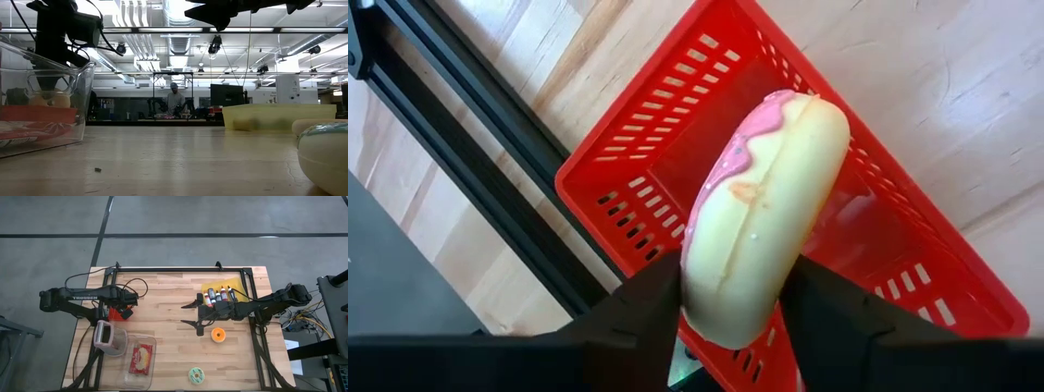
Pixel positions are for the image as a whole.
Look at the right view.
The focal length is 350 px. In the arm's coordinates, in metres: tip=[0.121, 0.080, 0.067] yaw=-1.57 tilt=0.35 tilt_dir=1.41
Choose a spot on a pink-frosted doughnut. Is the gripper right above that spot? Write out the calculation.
Pink-frosted doughnut: at (767, 207)
Spot straight below the gripper: (731, 260)
Error right in the image ≈ 0.013 m
Error up in the image ≈ 0.026 m
Image right, in the arm's axes = (cos(yaw), sin(yaw)) = (cos(-1.57), sin(-1.57)) = (0.001, -1.000)
Image up, in the arm's axes = (-sin(yaw), cos(yaw)) = (1.000, 0.001)
Move = error right · image right + error up · image up = 0.013 · (0.001, -1.000) + 0.026 · (1.000, 0.001) = (0.026, -0.013) m
Goal = tip + move = (0.121, 0.080) + (0.026, -0.013) = (0.147, 0.067) m
Distance to move = √(0.026² + (-0.013)²) = 0.029 m
Lined up (within 0.02 m)? 0.029 ≥ 0.02, so no
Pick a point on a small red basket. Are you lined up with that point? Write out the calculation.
Small red basket: at (673, 141)
Spot straight below the gripper: (731, 260)
Error right in the image ≈ -0.055 m
Error up in the image ≈ 0.024 m
Image right, in the arm's axes = (cos(yaw), sin(yaw)) = (cos(-1.57), sin(-1.57)) = (0.001, -1.000)
Image up, in the arm's axes = (-sin(yaw), cos(yaw)) = (1.000, 0.001)
Move = error right · image right + error up · image up = -0.055 · (0.001, -1.000) + 0.024 · (1.000, 0.001) = (0.024, 0.055) m
Goal = tip + move = (0.121, 0.080) + (0.024, 0.055) = (0.145, 0.135) m
Distance to move = √(0.024² + 0.055²) = 0.060 m
Lined up (within 0.02 m)? 0.060 ≥ 0.02, so no
